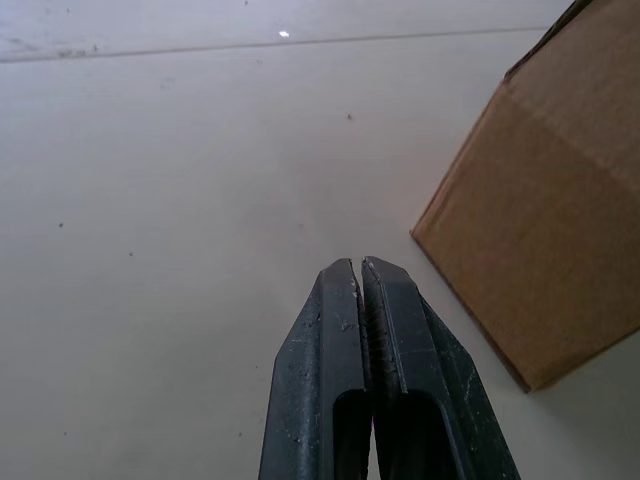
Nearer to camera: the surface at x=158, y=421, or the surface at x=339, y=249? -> the surface at x=158, y=421
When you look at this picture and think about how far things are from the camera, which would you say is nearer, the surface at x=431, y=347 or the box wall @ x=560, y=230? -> the surface at x=431, y=347
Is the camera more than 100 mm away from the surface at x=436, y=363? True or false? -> false
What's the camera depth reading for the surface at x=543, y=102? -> 105 mm
